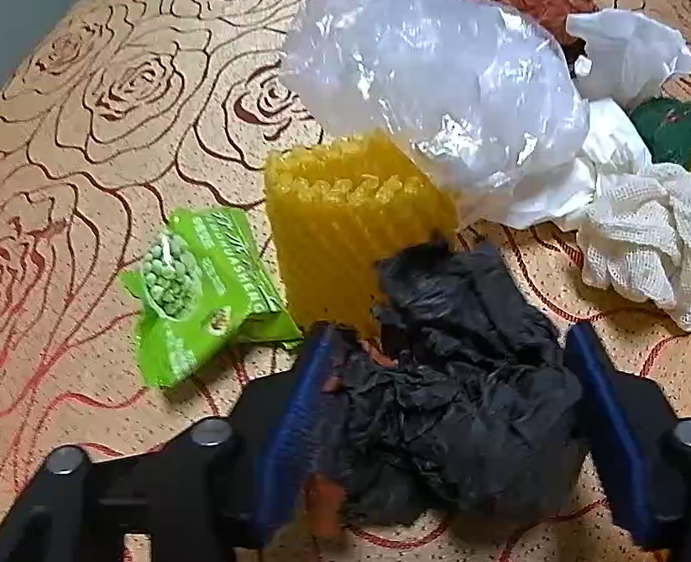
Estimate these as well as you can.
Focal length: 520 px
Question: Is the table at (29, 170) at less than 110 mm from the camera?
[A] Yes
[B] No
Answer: [B]

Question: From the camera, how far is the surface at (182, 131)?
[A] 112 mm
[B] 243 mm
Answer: [B]

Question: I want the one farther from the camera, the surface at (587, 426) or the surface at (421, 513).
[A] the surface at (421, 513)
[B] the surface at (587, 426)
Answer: [A]

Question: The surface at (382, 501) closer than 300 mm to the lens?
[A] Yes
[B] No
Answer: [A]

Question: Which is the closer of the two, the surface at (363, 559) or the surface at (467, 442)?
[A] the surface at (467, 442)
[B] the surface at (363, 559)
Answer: [A]

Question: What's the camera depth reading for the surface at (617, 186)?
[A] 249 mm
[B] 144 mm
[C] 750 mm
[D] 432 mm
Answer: [B]

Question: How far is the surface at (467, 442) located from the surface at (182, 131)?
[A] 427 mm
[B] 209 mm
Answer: [B]

